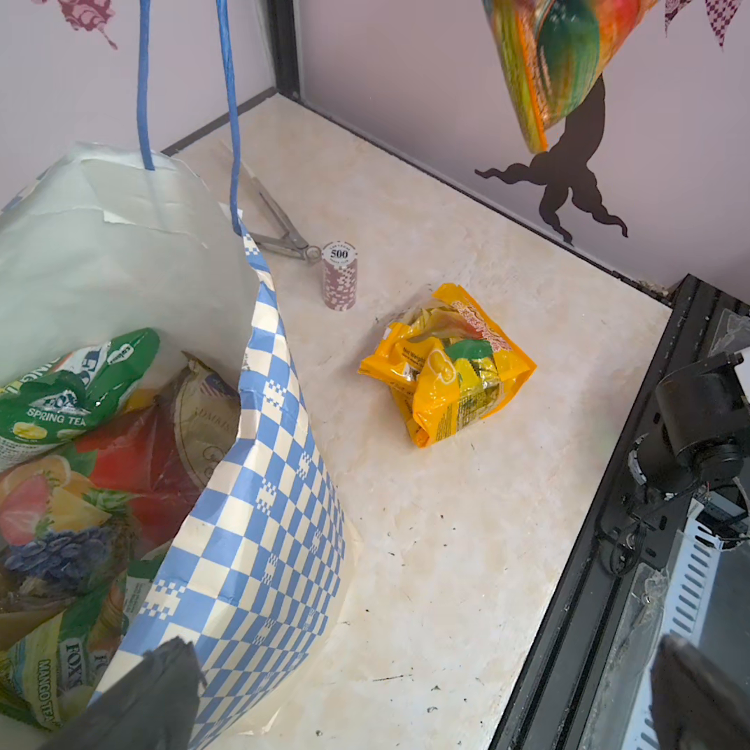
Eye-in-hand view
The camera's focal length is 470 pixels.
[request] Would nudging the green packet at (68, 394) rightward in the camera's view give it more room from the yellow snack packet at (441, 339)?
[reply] no
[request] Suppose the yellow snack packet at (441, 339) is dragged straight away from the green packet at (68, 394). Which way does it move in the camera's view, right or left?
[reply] right
